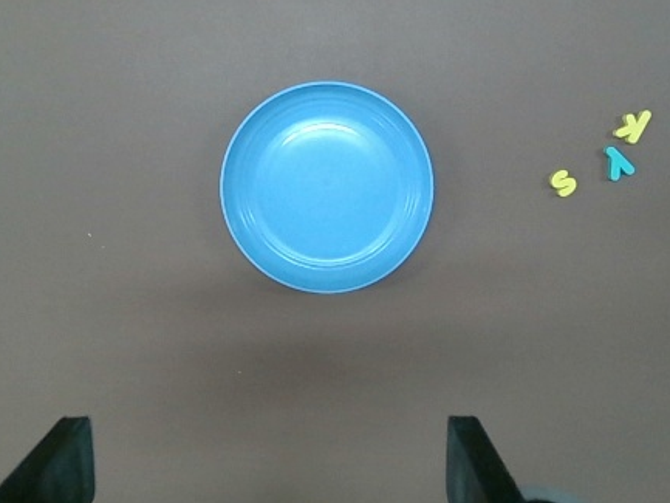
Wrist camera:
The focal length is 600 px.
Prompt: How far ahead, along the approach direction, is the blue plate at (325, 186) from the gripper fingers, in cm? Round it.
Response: 41 centimeters.

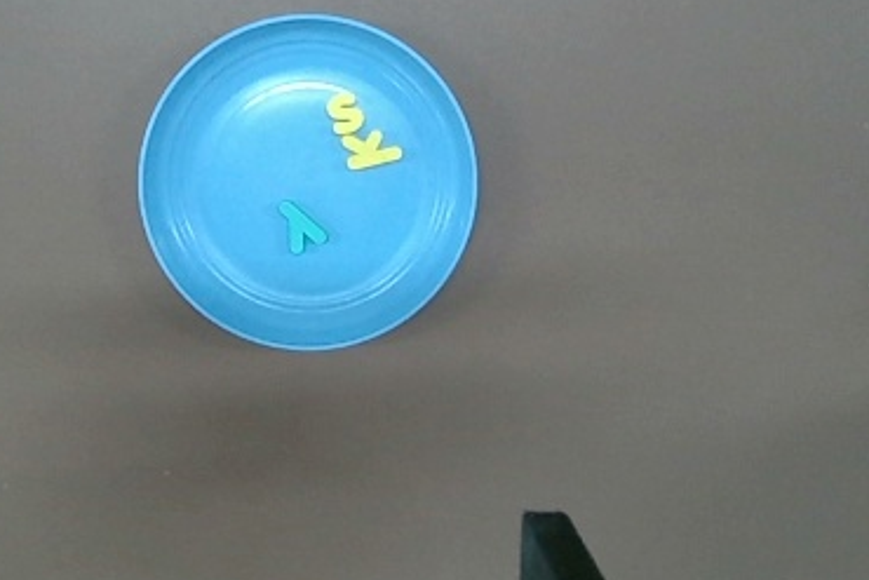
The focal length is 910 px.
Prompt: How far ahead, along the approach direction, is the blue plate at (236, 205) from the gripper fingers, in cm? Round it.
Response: 38 centimeters.

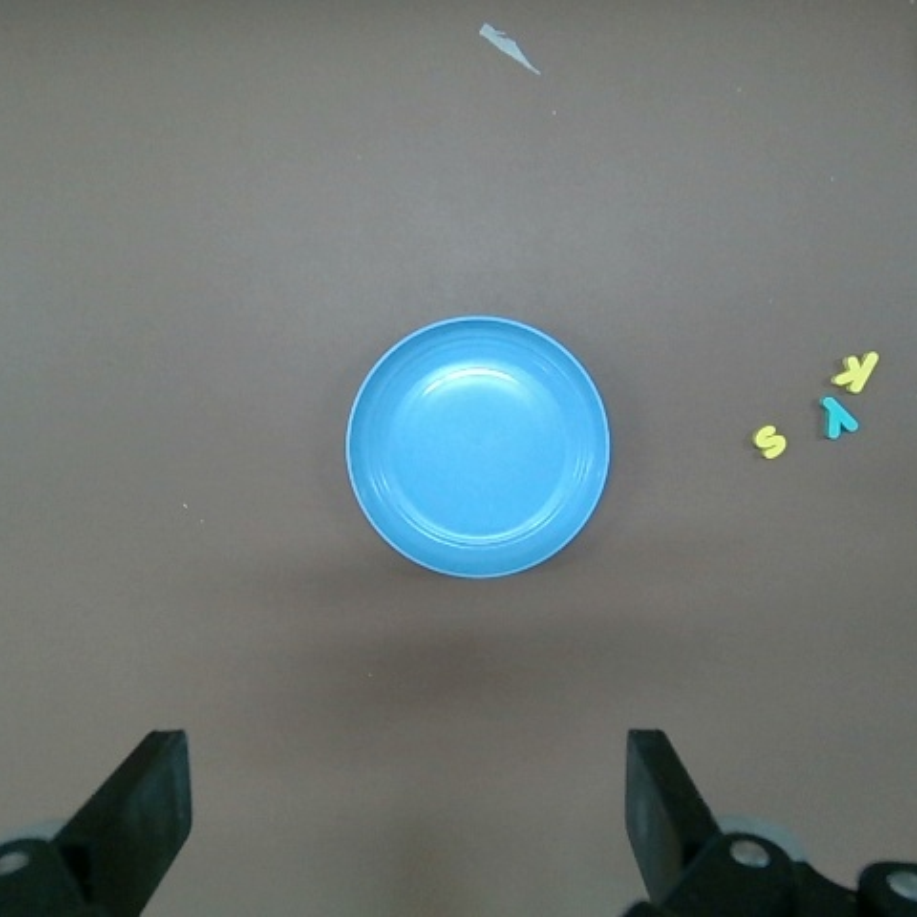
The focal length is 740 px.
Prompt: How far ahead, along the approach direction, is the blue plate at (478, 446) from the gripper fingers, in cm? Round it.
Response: 41 centimeters.

